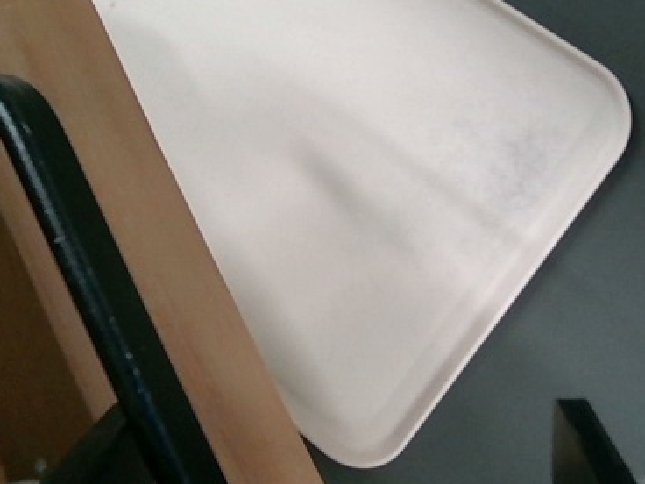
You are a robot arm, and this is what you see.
please estimate depth for the spot at <118, 263>
In cm, please. Return JSON.

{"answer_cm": 14.0}

Could you check which is nearer to the camera, the thin black bar handle located at <83, 267> or the spot at <55, 0>? Return JSON.

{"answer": "thin black bar handle located at <83, 267>"}

What's the camera depth reading for the spot at <0, 412>? In cm, please. Return JSON.

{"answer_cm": 15.0}

How far off is the spot at <255, 176> from whoever took this picture? In cm, please. Return JSON.

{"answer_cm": 41.5}

Which is farther away in this picture, the spot at <526, 334> or the spot at <2, 49>? Return JSON.

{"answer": "spot at <526, 334>"}

What's the depth of the spot at <404, 218> in this frame? In cm, please. Return JSON.

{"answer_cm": 38.4}

